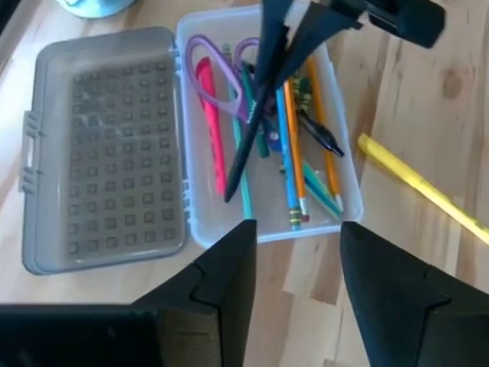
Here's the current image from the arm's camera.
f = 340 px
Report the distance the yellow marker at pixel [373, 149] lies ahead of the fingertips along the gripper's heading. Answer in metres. About 0.189 m along the axis.
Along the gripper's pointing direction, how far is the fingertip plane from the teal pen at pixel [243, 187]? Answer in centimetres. 18.0 cm or so.
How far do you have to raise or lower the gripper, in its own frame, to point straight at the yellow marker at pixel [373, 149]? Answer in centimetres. Move the gripper 2.1 cm down.
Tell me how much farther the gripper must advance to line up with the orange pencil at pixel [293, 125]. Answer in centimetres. 19.2 cm in the pointing direction.
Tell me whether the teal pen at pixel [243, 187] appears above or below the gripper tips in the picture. The teal pen at pixel [243, 187] appears above the gripper tips in the picture.
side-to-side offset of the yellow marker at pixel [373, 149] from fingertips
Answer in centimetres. It comes to 7.5 cm right.
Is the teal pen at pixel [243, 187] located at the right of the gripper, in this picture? No.
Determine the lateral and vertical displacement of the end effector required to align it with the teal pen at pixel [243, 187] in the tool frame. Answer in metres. The gripper should go 0.036 m left and 0.052 m down.
